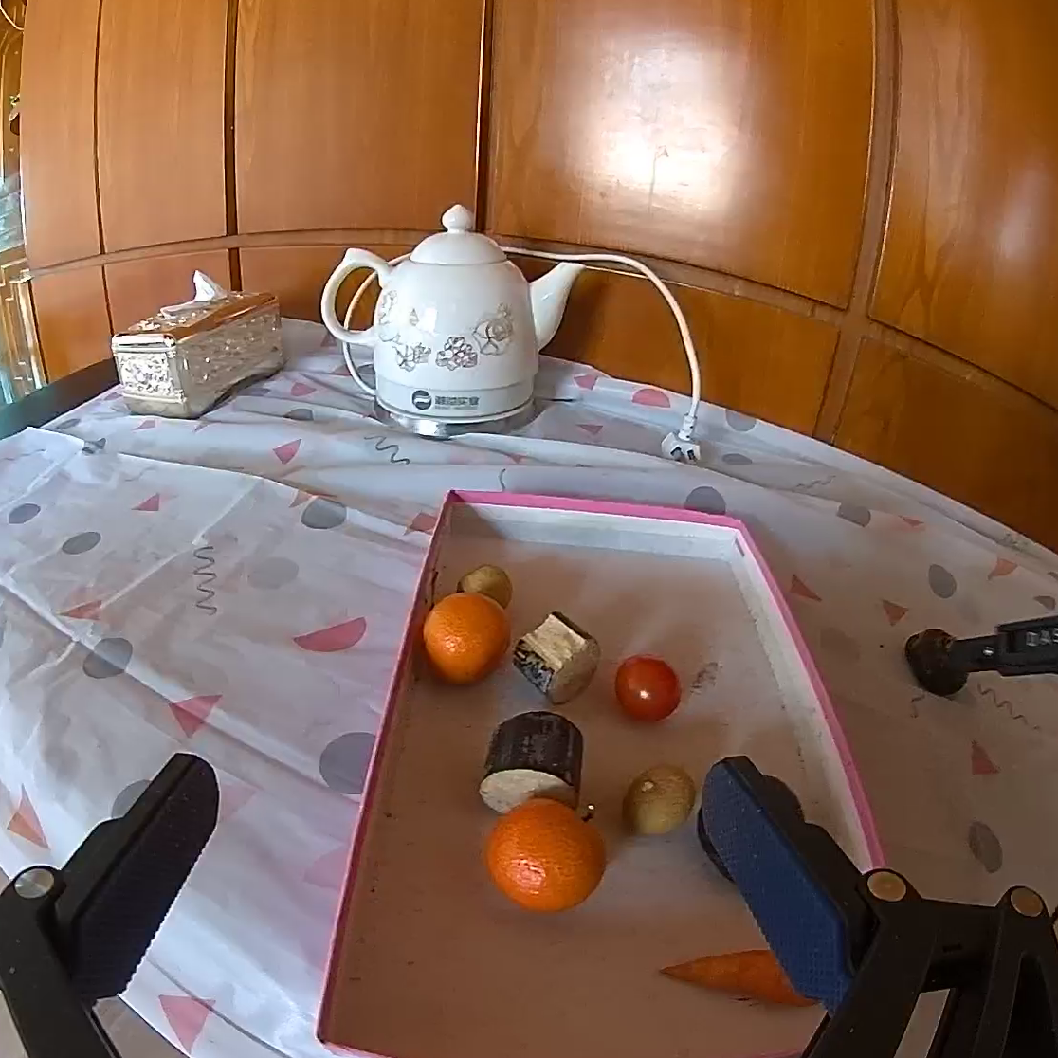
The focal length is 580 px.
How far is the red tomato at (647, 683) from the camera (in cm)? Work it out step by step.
True size ≈ 2.8 cm
Opposite edges: (647, 655), (647, 720)
Size in the image = 720 − 655 = 65 px
Distance from the camera = focal length × true size ÷ size in the image = 580 × 2.8 ÷ 65 = 25.0 cm
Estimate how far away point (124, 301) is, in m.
0.822
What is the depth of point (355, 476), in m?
0.413
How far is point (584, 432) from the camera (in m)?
0.499
